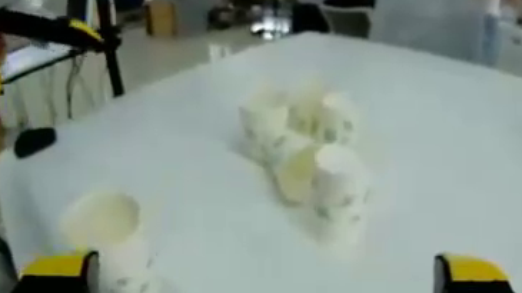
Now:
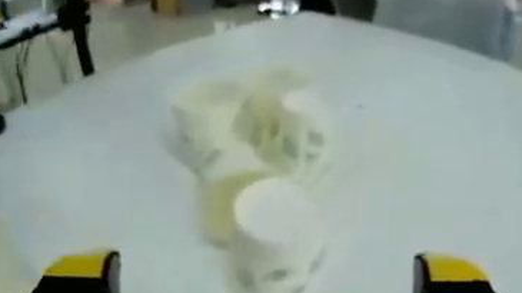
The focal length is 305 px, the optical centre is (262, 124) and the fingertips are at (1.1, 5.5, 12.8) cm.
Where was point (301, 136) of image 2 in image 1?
[338, 126]
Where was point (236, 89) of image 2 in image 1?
[286, 94]
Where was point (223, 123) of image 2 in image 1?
[280, 119]
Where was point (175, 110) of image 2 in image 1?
[241, 110]
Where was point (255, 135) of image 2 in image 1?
[303, 127]
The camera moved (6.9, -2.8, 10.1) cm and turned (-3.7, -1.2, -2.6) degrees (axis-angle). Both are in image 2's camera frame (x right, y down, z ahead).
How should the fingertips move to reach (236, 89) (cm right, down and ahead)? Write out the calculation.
In image 1: (286, 94)
Lens distortion: small
Corrected for the turn = (286, 94) rotated by (3.7, 1.2, 2.6) degrees = (294, 75)
Disparity in x = 294 - 236 = 58 px
Pixels from centre = 294 - 262 = 32 px
Depth = (focal length * move right - pixels from centre * move ahead) / disparity = (305 * 6.9 - 32 * 10.1) / 58 = (2104.5 - 323.2) / 58 = 1781.3 / 58 = 30.7 cm
Right of the camera = (x - centre x) * depth / focal length = (236 - 262) * 30.7 / 305 = -2.6 cm
Down from the camera = (y - centre y) * depth / focal length = (89 - 124) * 30.7 / 305 = -3.5 cm
From the fingertips = (right, down, depth) - fingertips = (-2.6, -3.5, 30.7) - (1.1, 5.5, 12.8) = (-3.7, -9.0, 17.9) cm
Would the fingertips close on that exact spot? no
